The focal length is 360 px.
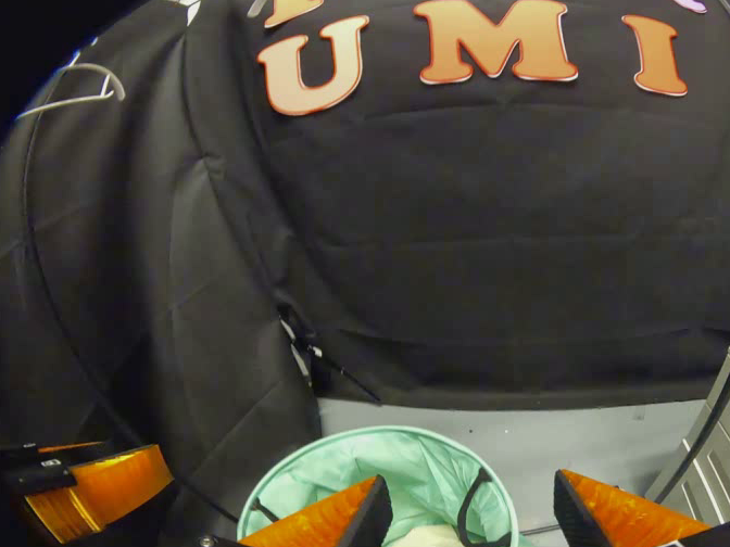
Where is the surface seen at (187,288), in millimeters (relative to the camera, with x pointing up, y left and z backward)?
(-25, 502, -879)

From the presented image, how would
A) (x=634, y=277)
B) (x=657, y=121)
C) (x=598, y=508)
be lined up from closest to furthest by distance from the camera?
(x=598, y=508)
(x=657, y=121)
(x=634, y=277)

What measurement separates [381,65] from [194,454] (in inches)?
47.81

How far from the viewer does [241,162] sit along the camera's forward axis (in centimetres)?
97.8

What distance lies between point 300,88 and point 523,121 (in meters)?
0.599

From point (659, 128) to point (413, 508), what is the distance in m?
1.143

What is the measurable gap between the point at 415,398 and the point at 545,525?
67.9cm

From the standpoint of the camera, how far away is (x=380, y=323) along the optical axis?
3.548ft

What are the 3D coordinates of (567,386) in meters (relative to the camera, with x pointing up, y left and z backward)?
(-0.427, -0.665, -0.959)

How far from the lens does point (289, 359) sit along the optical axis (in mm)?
1083

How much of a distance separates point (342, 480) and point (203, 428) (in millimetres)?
519

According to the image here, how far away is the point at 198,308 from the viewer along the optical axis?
2.923 ft

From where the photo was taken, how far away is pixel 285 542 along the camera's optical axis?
8.0cm

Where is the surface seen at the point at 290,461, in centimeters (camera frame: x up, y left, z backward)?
(-32.0, 13.8, -46.5)

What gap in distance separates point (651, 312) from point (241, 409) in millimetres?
1247

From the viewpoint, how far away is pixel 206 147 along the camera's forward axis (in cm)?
94.0

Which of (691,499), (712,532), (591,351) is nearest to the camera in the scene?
(712,532)

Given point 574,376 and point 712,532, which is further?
point 574,376

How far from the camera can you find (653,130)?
0.571 meters

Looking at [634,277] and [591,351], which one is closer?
[634,277]

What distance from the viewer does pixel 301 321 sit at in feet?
3.792

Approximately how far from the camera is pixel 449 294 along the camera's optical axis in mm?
960

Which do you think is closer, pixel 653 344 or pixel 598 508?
pixel 598 508
